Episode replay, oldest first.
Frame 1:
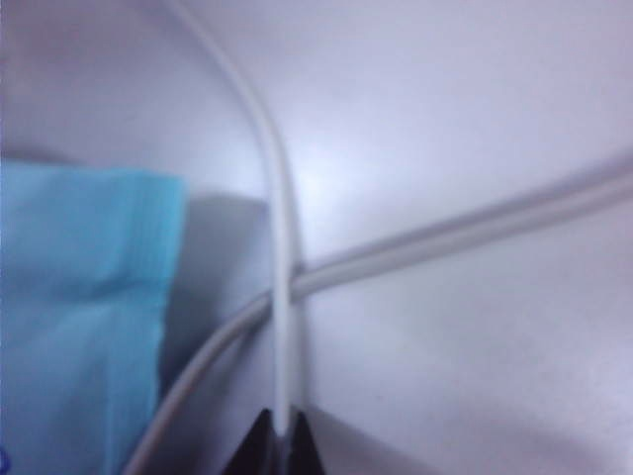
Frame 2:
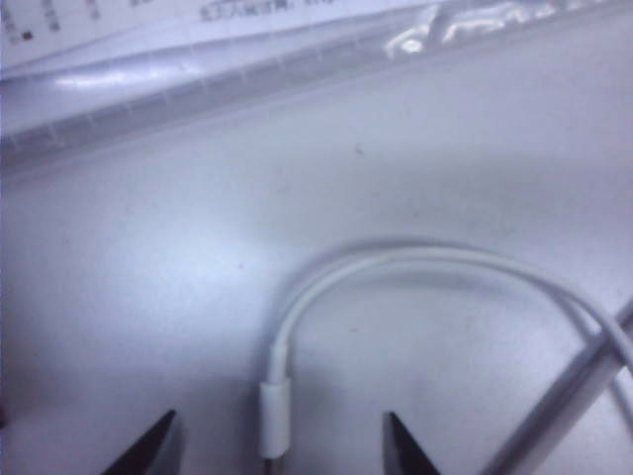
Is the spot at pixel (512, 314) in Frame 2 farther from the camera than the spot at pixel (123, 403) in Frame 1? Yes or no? Yes.
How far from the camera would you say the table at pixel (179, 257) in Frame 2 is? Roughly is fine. 0.12 meters.
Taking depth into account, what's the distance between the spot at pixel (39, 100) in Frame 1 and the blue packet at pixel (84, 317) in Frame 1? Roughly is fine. 0.07 meters.
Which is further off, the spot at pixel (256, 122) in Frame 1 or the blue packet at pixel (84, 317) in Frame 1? The spot at pixel (256, 122) in Frame 1.
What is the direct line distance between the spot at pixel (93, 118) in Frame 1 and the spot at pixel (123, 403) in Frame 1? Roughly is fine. 0.07 meters.
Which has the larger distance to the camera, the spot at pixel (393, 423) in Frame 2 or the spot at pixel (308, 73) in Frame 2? The spot at pixel (308, 73) in Frame 2.
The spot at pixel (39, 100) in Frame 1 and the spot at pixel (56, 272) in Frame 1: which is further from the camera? The spot at pixel (39, 100) in Frame 1.
